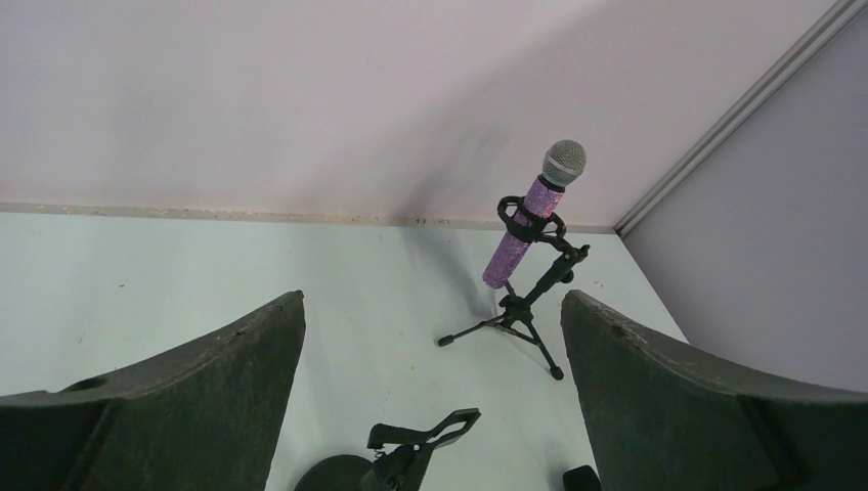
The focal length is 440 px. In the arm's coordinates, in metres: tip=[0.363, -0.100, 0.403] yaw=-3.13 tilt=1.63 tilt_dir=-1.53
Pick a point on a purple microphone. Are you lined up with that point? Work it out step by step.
Purple microphone: at (565, 155)
Spot straight below the gripper: below the picture
Error right in the picture ≈ 0.211 m
Error up in the picture ≈ 0.358 m
Picture right, in the arm's axes = (cos(yaw), sin(yaw)) = (cos(-3.13), sin(-3.13)) = (-1.000, -0.012)
Picture up, in the arm's axes = (-sin(yaw), cos(yaw)) = (0.012, -1.000)
Move = error right * picture right + error up * picture up = 0.211 * (-1.000, -0.012) + 0.358 * (0.012, -1.000) = (-0.207, -0.361) m
New position = tip + move = (0.363, -0.100) + (-0.207, -0.361) = (0.156, -0.461) m
Distance to move = sqrt((-0.207)^2 + (-0.361)^2) = 0.416 m
Lined up (within 0.02 m)? 0.416 >= 0.02, so no
